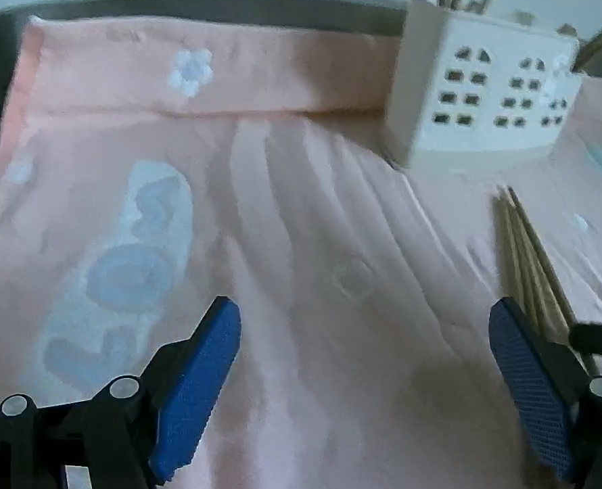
Operator: Check which of the point at (x=30, y=97) and the point at (x=362, y=316) is farther from the camera.
Robot: point at (x=30, y=97)
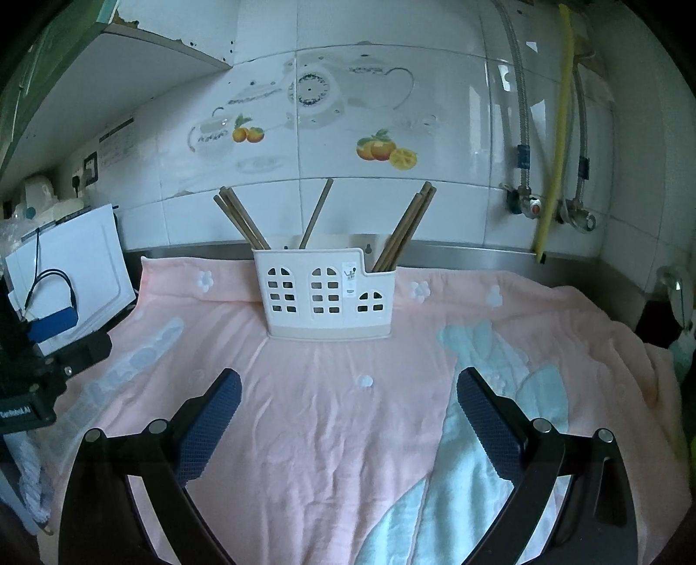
Operator: Check which of the point at (x=179, y=375) and the point at (x=231, y=507) is farther from the camera.
Robot: point at (x=179, y=375)
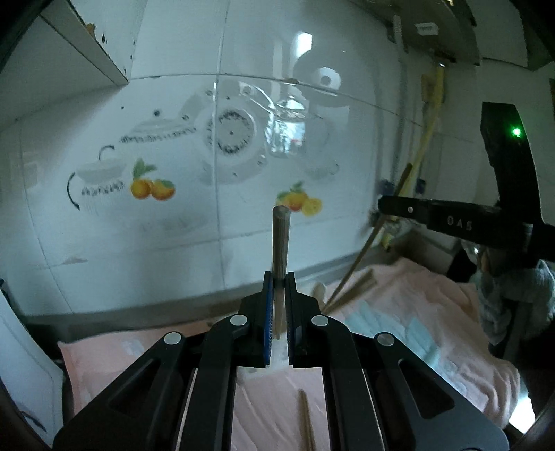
Operator: Check which of the point at (x=100, y=280) and the point at (x=364, y=316) is farther from the camera.
Robot: point at (x=364, y=316)
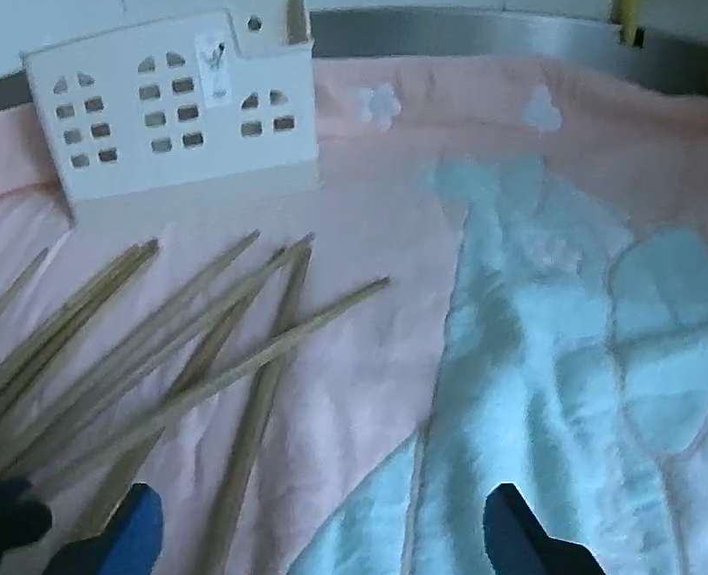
Operator: Check which of the point at (x=182, y=344) and the point at (x=30, y=235) is farther from the camera.
Robot: point at (x=30, y=235)
